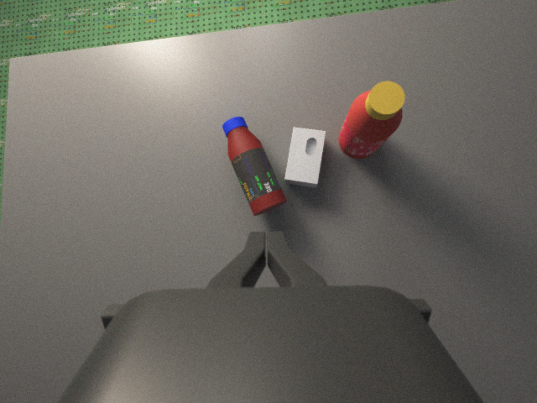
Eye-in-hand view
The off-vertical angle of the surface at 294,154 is 90°.
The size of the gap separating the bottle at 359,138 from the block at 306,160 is 1.8 centimetres.
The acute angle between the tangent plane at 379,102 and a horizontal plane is 0°.
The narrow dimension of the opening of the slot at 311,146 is 1.2 centimetres.
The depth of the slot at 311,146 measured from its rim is 0.5 centimetres.
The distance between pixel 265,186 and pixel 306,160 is 6.1 centimetres.
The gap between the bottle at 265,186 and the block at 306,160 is 0.8 centimetres.
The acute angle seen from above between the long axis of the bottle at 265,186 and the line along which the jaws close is 67°.
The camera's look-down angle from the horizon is 81°.
